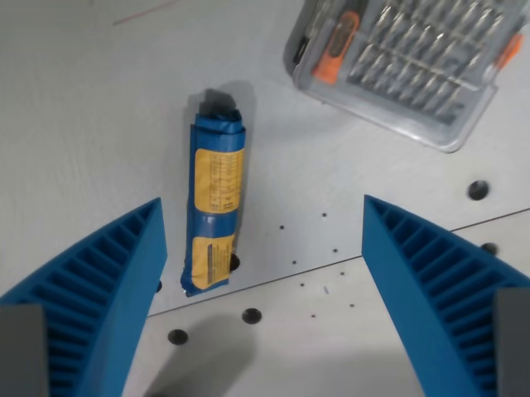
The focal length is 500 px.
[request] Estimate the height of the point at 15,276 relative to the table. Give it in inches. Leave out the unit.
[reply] 0
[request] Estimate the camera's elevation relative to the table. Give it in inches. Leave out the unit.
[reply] 14
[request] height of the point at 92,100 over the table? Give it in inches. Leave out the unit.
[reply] 0
